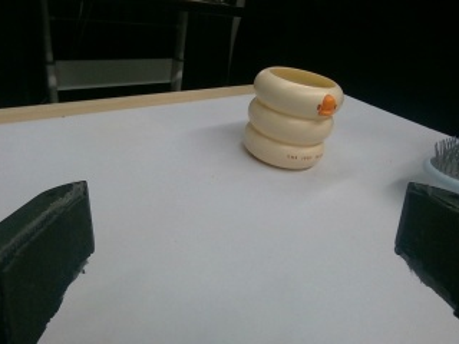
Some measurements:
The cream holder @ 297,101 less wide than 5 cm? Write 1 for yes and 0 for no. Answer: 0
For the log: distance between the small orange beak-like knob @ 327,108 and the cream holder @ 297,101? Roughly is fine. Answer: 3 cm.
